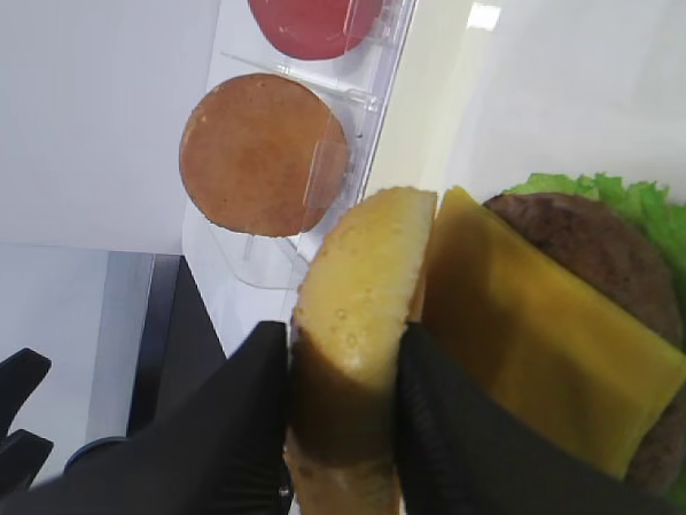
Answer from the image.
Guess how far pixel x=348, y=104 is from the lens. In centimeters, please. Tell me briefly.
I'd estimate 33.1 cm.

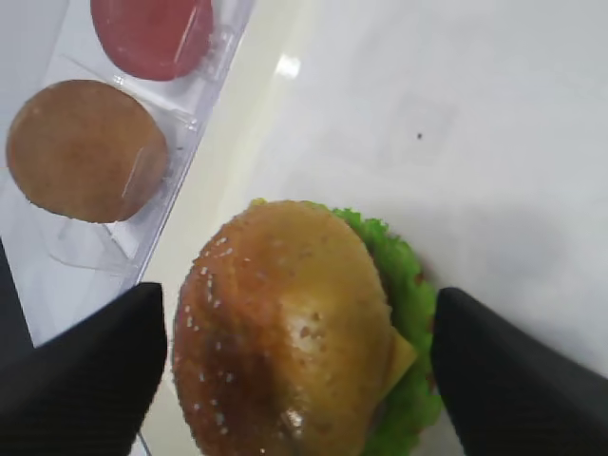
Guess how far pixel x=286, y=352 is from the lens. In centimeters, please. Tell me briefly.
I'd estimate 12.0 cm.

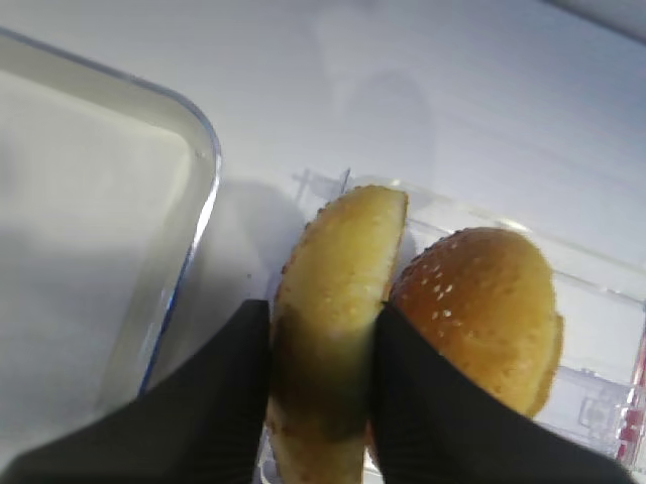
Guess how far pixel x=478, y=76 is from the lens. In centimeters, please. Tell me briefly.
I'd estimate 24.6 cm.

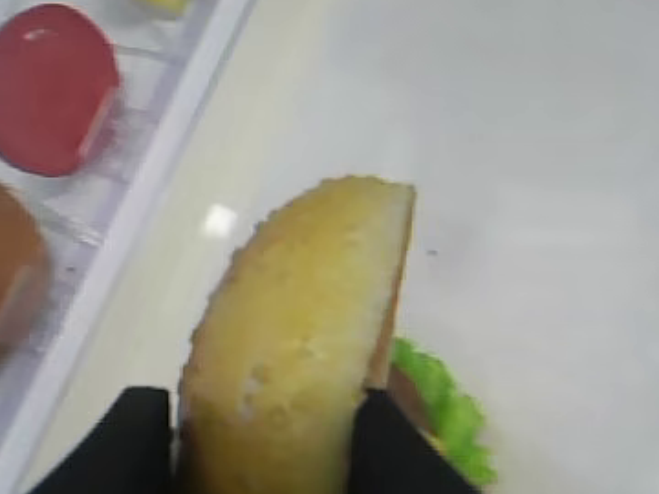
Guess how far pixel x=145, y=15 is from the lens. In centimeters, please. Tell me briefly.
I'd estimate 48.4 cm.

